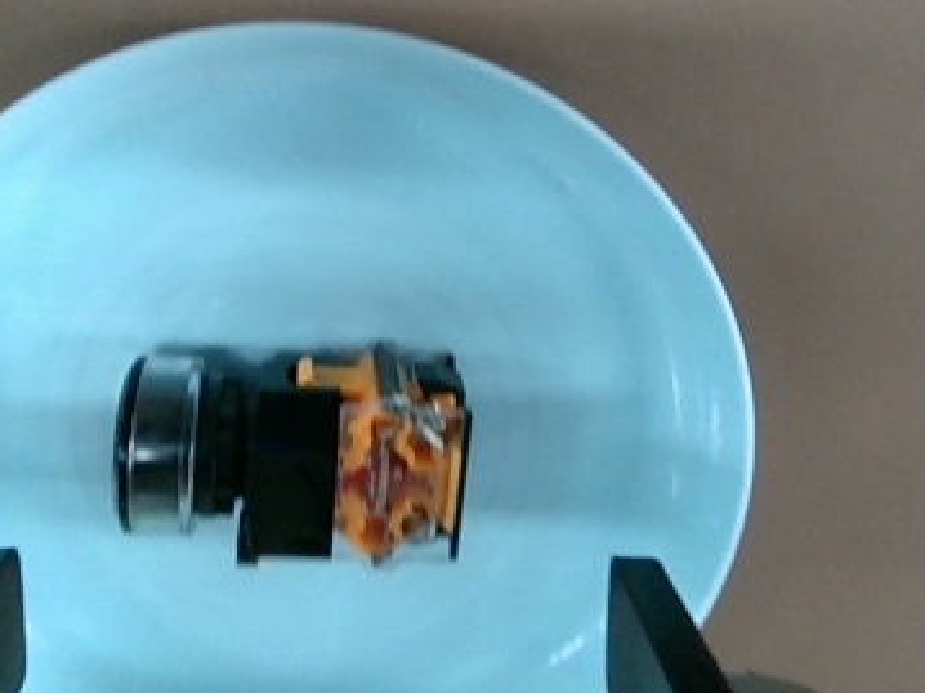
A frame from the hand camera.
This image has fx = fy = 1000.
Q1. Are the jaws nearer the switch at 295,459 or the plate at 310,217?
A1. switch

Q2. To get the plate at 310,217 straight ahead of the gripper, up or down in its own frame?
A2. up

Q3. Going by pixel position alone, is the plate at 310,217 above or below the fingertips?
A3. above

